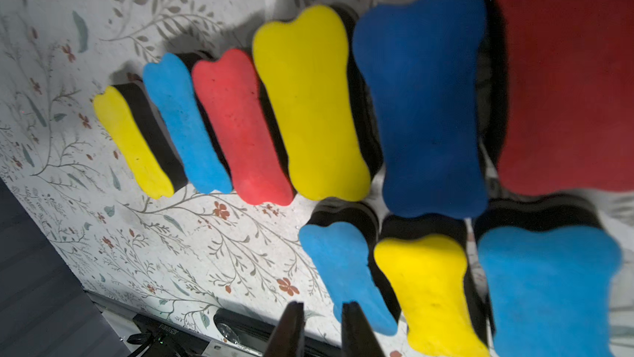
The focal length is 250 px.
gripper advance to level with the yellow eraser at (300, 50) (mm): 34
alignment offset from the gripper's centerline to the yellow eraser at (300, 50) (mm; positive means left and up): [+9, +84]
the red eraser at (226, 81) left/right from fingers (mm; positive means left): +43
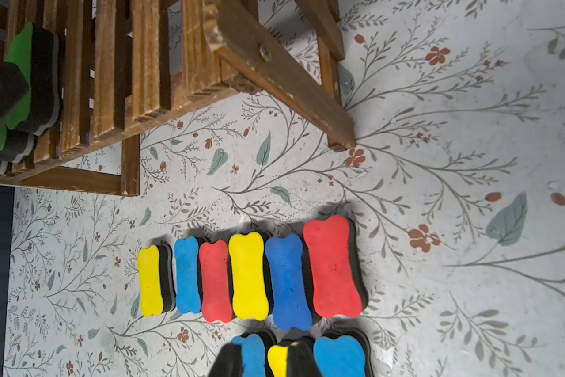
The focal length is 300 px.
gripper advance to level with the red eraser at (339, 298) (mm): 103
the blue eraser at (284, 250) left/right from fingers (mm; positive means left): -14
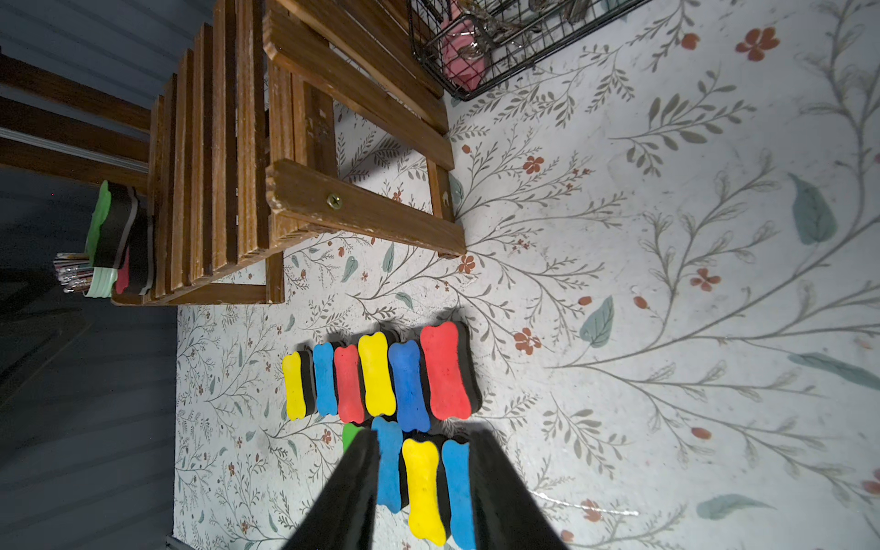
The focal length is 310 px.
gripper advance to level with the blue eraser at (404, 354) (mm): 152
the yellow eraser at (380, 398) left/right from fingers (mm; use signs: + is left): +44
